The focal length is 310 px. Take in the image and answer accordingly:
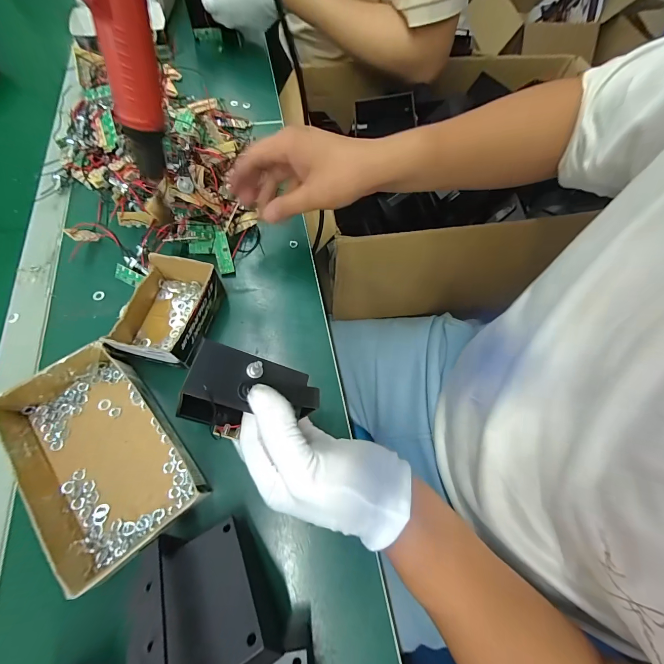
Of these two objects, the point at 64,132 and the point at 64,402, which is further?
the point at 64,132

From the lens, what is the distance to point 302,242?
40.0cm

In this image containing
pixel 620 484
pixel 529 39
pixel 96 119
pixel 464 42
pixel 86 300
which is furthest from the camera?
pixel 529 39

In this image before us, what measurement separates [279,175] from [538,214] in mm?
445

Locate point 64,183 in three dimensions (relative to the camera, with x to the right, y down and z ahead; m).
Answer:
(-0.350, -0.194, 0.402)

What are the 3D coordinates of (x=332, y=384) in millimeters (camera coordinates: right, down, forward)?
(1, 57, 330)

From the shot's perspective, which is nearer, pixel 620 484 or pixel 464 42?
pixel 620 484

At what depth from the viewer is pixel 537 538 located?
27.6 cm

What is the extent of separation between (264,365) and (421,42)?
0.554 m

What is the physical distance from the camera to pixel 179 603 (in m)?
0.216

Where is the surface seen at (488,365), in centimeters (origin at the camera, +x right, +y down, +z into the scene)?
(17.2, 3.7, 33.9)

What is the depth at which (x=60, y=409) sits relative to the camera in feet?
0.964

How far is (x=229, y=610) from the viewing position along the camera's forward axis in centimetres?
20.3

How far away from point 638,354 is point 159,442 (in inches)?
15.00

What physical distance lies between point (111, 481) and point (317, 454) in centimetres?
20.6

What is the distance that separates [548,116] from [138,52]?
366 mm

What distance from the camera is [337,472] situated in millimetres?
194

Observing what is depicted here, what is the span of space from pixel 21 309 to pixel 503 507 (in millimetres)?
537

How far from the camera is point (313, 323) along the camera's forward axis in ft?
1.187

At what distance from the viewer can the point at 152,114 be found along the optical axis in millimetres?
240

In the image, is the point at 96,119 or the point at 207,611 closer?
the point at 207,611

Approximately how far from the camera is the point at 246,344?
339 millimetres

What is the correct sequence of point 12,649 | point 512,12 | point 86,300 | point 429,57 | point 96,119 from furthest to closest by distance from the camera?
point 512,12 > point 429,57 > point 96,119 > point 86,300 > point 12,649
